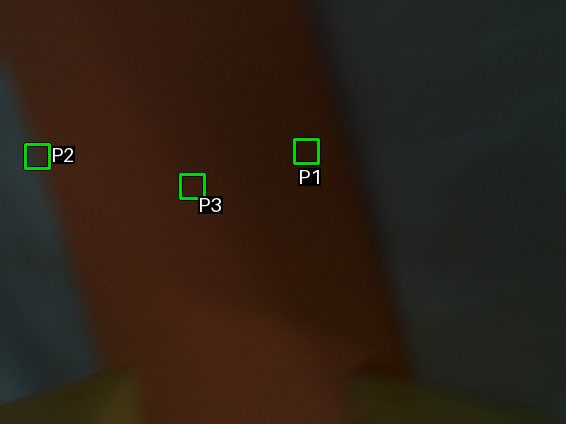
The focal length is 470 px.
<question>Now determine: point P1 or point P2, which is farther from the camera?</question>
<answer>Point P2.</answer>
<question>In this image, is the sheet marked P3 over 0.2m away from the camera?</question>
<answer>No.</answer>
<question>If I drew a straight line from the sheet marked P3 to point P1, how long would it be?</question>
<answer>Around 0.031m.</answer>
